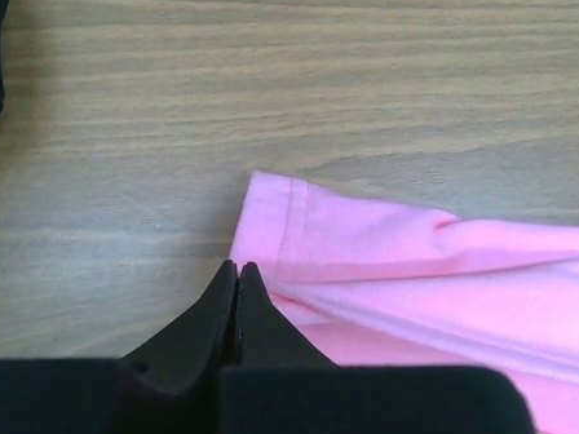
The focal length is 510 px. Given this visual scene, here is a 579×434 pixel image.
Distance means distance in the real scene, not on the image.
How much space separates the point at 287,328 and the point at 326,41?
0.165 m

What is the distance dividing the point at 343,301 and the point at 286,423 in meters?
0.176

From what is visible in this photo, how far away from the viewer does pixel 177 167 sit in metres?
0.213

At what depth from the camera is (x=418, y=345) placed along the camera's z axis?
212 mm

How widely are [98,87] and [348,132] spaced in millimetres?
109

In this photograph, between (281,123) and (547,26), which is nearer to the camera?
(281,123)

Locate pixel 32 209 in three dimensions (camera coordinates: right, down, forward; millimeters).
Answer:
(-106, -3, 203)

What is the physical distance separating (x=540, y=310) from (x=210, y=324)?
173 mm

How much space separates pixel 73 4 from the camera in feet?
0.693

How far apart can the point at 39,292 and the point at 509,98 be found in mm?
223

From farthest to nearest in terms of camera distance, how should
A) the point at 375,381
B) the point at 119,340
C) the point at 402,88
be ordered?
the point at 402,88, the point at 119,340, the point at 375,381

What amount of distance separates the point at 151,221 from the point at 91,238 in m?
0.026

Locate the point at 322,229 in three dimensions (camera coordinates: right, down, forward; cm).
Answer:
(1.3, 0.5, 21.2)

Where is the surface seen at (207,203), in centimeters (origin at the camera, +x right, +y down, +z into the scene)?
(-3.5, -0.6, 21.3)

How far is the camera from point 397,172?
226 mm

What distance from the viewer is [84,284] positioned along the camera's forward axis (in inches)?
8.04

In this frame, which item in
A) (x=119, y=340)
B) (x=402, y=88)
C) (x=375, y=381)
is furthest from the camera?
(x=402, y=88)

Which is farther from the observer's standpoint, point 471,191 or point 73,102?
point 471,191

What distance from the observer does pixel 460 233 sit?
0.715 feet

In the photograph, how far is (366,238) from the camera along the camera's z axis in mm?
213

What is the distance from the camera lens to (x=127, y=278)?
0.207 m

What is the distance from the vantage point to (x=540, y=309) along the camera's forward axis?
0.218 metres
